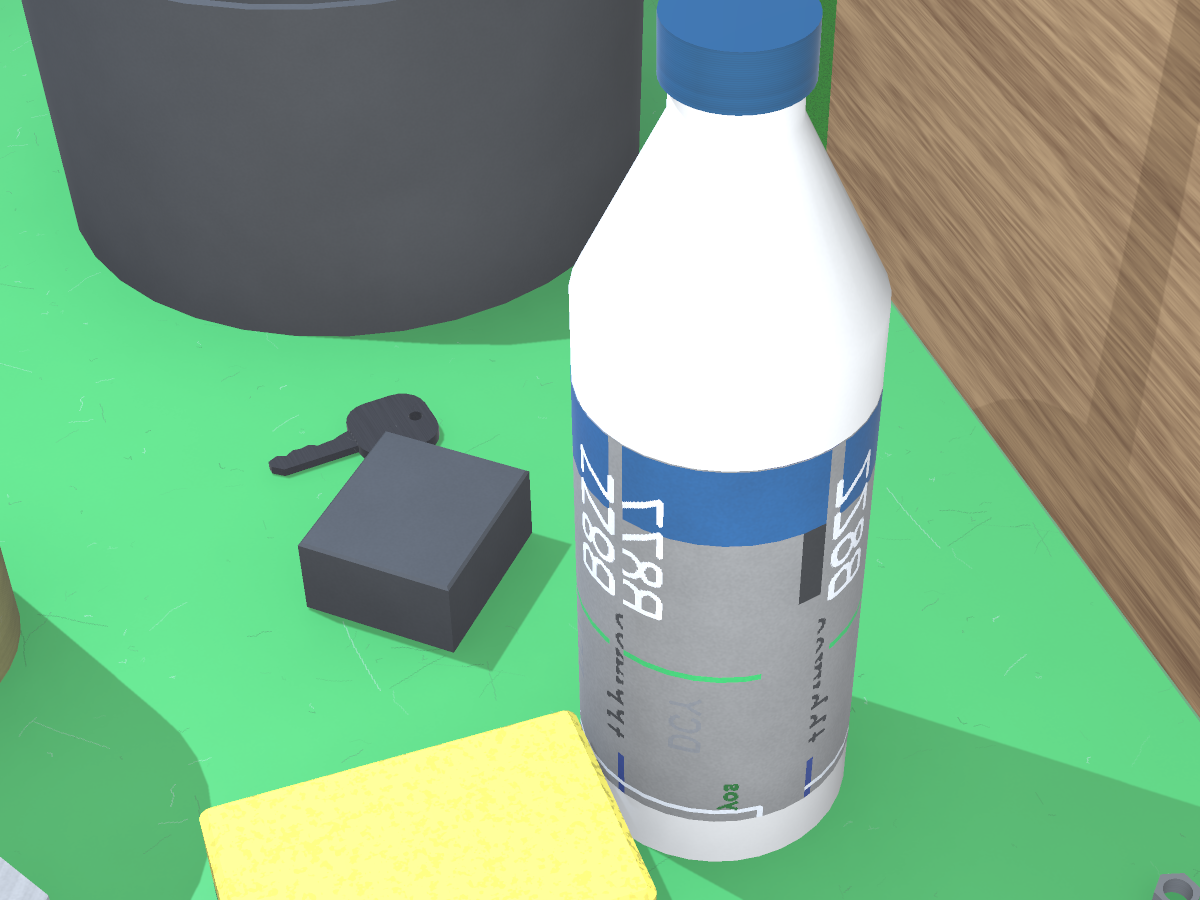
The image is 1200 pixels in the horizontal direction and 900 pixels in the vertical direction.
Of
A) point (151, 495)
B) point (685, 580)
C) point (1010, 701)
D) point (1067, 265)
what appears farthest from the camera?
point (1067, 265)

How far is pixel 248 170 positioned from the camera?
0.597 m

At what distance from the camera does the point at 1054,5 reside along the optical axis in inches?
37.13

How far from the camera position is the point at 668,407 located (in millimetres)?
396

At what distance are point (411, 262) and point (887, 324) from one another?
24.4cm

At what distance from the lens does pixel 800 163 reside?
15.07 inches

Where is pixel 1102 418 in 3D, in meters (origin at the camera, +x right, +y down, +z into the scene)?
(0.241, -0.015, 0.988)

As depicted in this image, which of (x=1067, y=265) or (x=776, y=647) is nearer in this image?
(x=776, y=647)

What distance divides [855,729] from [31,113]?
395mm

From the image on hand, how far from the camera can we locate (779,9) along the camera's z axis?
1.222 ft

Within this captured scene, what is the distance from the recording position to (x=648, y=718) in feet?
1.503

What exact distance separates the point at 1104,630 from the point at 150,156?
304mm

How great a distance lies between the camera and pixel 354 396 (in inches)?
24.22

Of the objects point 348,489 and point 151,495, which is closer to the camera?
point 348,489

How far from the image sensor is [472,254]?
62.9cm

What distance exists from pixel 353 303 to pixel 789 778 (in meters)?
0.231

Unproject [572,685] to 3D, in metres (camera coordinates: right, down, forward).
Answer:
(-0.007, 0.060, 0.527)
